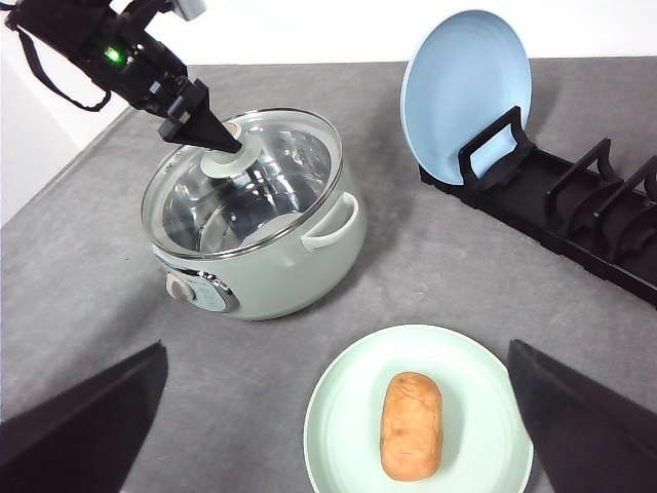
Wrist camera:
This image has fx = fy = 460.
Q: Depth of the spot at pixel (38, 262) from the viewer? (in inches)
A: It's roughly 29.4 in from the lens.
Q: Depth of the spot at pixel (318, 189) from the viewer? (in inches)
A: It's roughly 23.4 in from the lens.
Q: Depth of the spot at pixel (273, 98) from the viewer? (in inches)
A: It's roughly 35.0 in from the lens.
Q: Depth of the spot at pixel (196, 90) from the viewer? (in inches)
A: It's roughly 17.0 in from the lens.
Q: Depth of the spot at pixel (518, 455) from the viewer? (in inches)
A: It's roughly 15.2 in from the lens.
